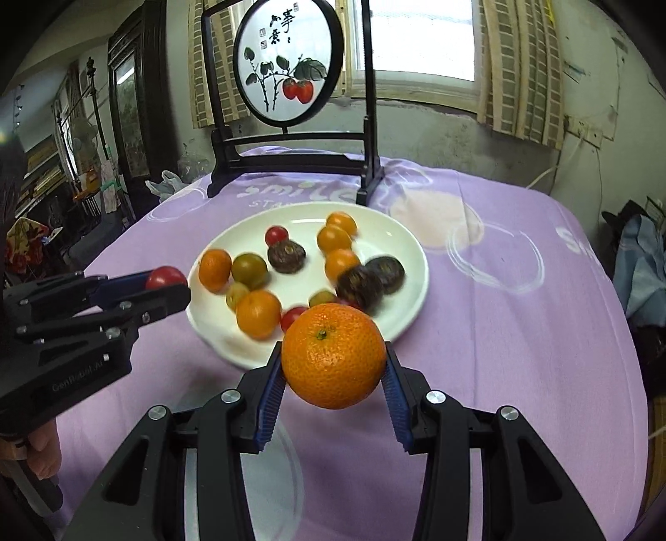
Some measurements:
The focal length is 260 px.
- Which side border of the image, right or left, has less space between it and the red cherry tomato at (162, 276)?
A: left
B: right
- A: left
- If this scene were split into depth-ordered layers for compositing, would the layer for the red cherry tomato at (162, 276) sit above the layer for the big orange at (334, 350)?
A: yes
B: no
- B: no
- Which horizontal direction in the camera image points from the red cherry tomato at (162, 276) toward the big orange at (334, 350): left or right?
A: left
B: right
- B: right
